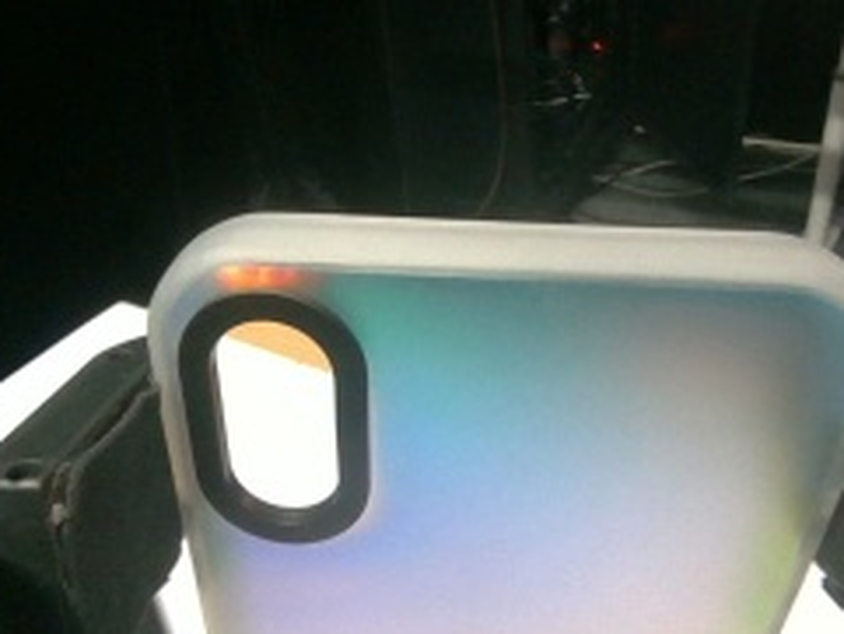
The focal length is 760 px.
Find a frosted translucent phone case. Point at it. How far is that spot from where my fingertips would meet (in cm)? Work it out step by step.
Where the fingertips would meet: at (468, 379), depth ≈ 11.2 cm
Frosted translucent phone case: at (523, 509), depth ≈ 8.2 cm
Forward = object depth - fingertip depth = 8.2 - 11.2 = -3.0 cm
Right of the fingertips ≈ 0.4 cm
Down from the fingertips ≈ 1.2 cm
Distance = sqrt(forward^2 + right^2 + down^2) = sqrt((-3.0)^2 + 0.4^2 + 1.2^2) = 3.3 cm
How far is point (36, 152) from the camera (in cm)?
123.5
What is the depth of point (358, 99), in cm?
149.0
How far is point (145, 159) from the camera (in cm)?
143.1
